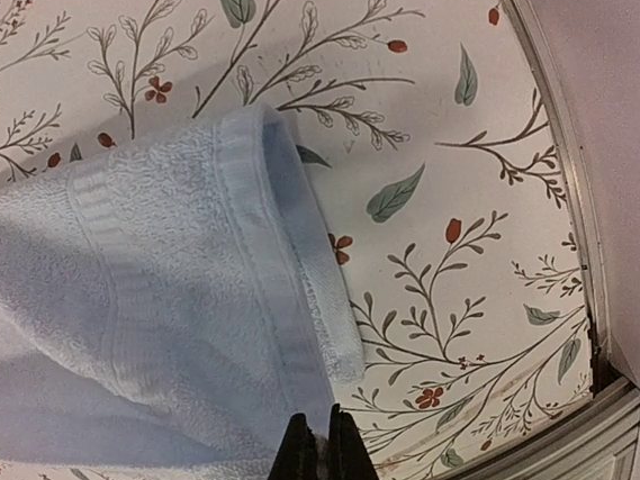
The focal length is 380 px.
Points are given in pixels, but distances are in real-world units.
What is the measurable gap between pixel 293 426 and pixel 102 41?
166mm

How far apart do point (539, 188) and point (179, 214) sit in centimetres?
16.3

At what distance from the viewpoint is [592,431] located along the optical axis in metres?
0.222

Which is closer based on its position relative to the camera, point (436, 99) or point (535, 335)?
point (436, 99)

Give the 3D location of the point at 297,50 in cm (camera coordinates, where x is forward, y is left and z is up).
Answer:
(14.1, 0.9, 7.6)

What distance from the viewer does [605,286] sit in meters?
0.237

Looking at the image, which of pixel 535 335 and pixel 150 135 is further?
pixel 535 335

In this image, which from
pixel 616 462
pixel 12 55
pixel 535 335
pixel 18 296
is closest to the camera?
pixel 12 55

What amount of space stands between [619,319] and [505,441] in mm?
132

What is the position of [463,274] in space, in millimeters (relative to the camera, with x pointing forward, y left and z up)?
(174, -68, -17)

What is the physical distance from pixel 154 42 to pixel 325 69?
0.074 metres

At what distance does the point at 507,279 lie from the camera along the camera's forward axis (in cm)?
17.6

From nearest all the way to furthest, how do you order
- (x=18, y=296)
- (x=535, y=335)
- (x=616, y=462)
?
(x=18, y=296) → (x=535, y=335) → (x=616, y=462)

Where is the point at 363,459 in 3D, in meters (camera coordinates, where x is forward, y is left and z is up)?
(0.070, -0.009, -0.045)

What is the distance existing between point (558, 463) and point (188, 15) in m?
0.377

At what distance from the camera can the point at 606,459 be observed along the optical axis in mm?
236

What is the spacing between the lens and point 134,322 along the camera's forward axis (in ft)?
0.533

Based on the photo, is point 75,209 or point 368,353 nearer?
point 75,209

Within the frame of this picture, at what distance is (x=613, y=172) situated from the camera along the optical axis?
0.186 meters

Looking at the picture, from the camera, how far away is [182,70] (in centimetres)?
14.1

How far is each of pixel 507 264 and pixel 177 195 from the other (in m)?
0.155

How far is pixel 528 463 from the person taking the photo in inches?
8.80

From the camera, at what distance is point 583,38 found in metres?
0.156
